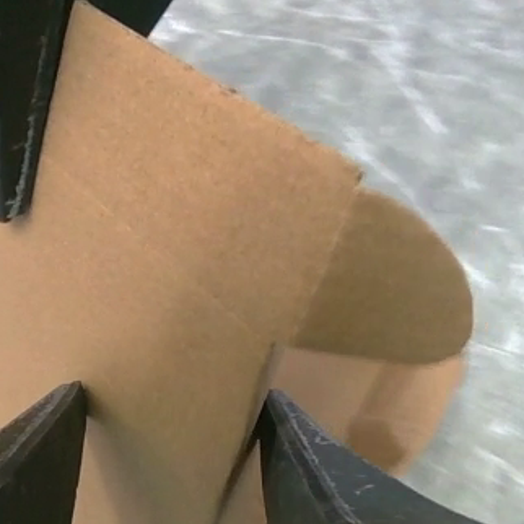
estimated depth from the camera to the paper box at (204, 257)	3.8 in
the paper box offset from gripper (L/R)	0.3 in to the right
